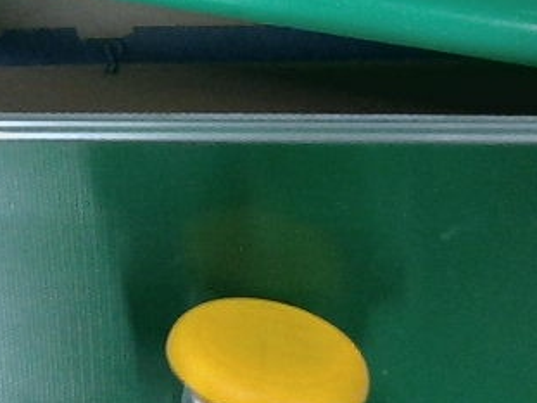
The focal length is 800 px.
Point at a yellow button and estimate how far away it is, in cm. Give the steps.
Pixel: (268, 362)
Edge pixels: (172, 331), (365, 395)
Apparent span = sqrt((365 - 172)^2 + (395 - 331)^2) = 203 px
Real span ≈ 4.0 cm
Distance from the camera = focal length * real span / apparent span = 800 * 4.0 / 203 = 15.8 cm
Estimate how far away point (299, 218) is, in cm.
16.5
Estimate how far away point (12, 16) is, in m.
0.223
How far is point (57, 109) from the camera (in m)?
0.230
